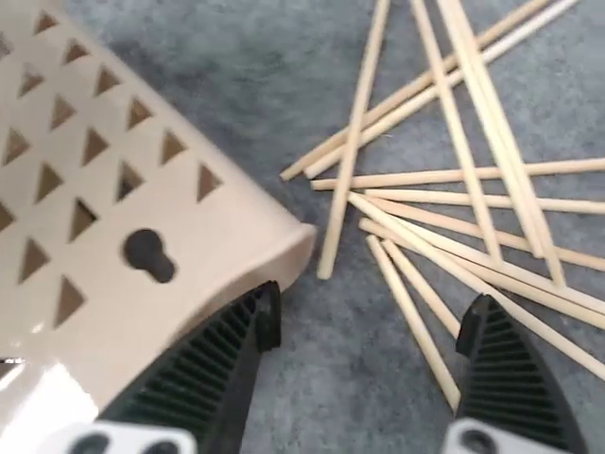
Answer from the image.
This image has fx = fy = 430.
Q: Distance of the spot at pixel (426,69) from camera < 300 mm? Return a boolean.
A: true
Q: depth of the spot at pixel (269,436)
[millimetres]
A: around 167 mm
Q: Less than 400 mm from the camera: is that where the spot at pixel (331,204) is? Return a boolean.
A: true
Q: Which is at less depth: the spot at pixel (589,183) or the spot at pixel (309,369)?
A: the spot at pixel (309,369)
